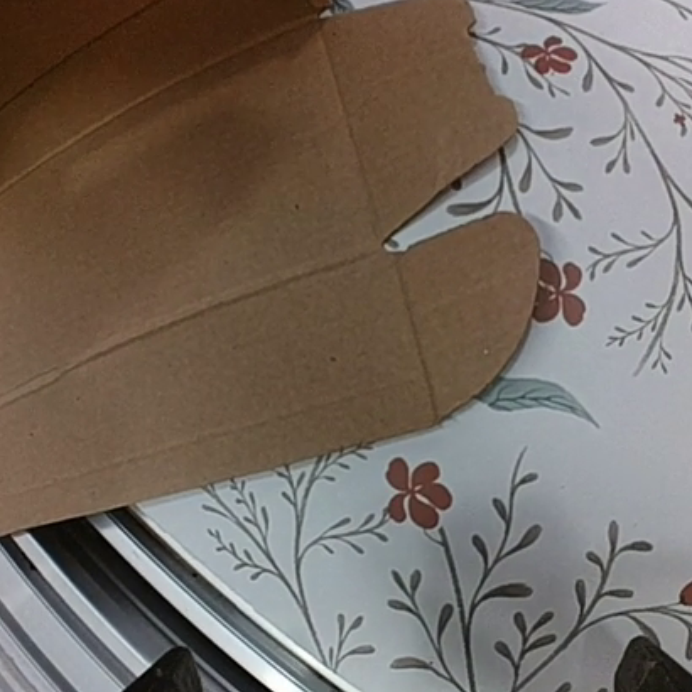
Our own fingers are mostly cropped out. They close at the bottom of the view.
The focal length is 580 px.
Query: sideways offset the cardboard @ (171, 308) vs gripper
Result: 71 mm to the left
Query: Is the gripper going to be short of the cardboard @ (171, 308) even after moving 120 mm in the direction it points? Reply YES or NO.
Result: NO
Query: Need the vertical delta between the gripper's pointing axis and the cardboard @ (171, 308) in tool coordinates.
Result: 38 mm up
